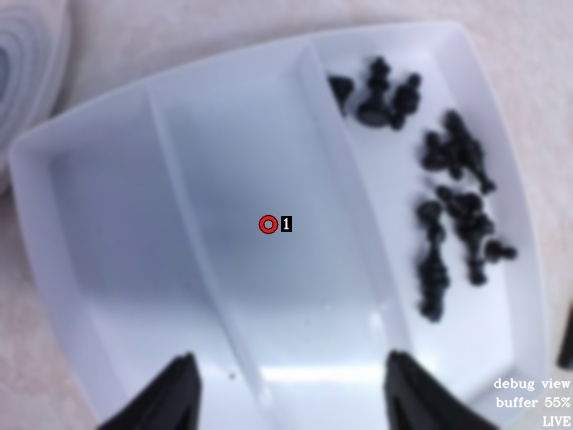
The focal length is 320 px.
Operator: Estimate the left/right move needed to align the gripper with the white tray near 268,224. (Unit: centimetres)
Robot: 1.1 cm left
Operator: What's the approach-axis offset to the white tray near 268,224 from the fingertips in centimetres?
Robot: 8.4 cm
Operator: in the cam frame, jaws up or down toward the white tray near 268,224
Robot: up
